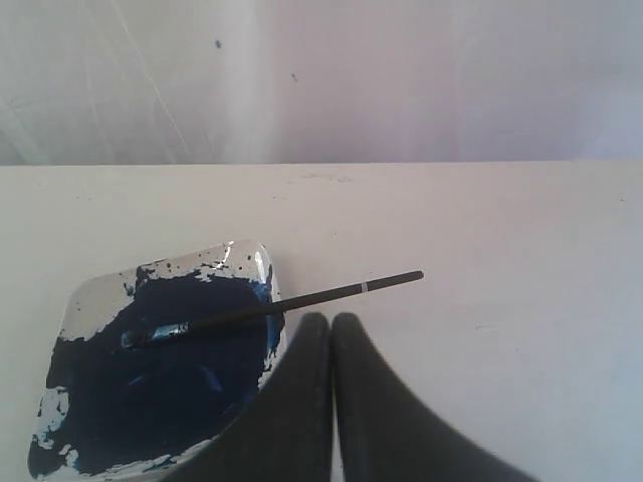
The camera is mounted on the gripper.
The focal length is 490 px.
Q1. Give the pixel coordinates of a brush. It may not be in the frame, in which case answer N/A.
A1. [302, 302]

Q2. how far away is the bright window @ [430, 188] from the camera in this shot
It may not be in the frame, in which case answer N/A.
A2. N/A

